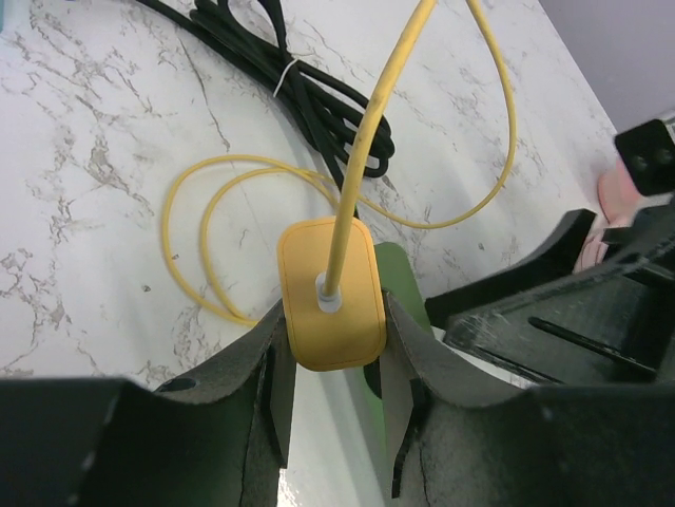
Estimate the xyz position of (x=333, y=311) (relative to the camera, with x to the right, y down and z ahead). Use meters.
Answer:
(-0.003, 0.016, 0.117)

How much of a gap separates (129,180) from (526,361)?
22.1cm

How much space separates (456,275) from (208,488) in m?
0.28

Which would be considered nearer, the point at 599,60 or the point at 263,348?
the point at 263,348

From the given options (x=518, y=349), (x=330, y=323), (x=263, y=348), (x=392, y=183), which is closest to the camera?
(x=263, y=348)

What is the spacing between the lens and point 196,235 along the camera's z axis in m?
0.23

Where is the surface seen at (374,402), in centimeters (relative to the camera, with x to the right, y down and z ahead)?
(1.8, 8.4, 23.6)

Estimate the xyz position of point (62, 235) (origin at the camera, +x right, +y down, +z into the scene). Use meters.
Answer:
(-0.140, -0.010, 0.204)

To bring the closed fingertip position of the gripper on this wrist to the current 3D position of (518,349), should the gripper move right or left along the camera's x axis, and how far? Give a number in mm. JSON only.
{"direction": "right", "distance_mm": 75}

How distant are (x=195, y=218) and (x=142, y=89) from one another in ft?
0.29

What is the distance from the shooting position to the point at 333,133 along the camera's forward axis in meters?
0.28

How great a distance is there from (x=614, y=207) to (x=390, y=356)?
421mm

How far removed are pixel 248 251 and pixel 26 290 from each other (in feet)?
0.35

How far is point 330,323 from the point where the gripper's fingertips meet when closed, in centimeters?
3.2

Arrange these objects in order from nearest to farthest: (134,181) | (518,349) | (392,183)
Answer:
(518,349), (134,181), (392,183)

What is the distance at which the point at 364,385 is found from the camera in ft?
0.81

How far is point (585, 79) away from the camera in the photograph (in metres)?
0.55

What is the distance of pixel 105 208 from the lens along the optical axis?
0.713ft

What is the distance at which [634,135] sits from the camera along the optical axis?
229mm

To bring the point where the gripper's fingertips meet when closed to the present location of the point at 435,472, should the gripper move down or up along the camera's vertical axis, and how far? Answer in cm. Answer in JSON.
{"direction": "down", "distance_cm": 1.6}

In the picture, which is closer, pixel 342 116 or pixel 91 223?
pixel 91 223

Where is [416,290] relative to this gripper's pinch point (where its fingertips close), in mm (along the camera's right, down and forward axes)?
(41, 1, 78)

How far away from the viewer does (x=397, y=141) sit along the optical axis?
33.7 cm

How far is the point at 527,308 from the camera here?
6.81 inches

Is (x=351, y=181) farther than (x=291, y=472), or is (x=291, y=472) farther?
(x=291, y=472)

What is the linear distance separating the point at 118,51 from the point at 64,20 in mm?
32

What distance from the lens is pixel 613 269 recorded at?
167 millimetres
